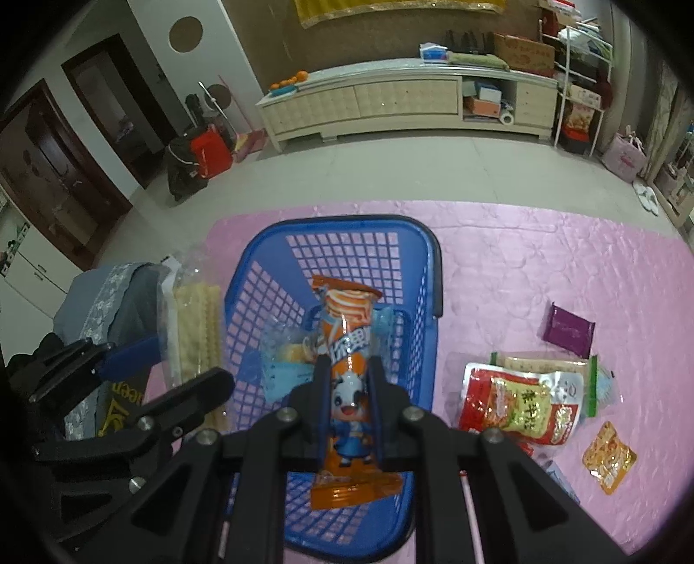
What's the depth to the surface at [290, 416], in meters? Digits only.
0.076

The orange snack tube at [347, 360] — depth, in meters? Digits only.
0.109

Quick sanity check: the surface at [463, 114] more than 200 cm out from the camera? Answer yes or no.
No

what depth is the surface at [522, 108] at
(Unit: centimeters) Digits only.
87.8

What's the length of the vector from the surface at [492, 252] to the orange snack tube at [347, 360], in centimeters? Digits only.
27.2

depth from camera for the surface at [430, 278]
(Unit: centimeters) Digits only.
16.2

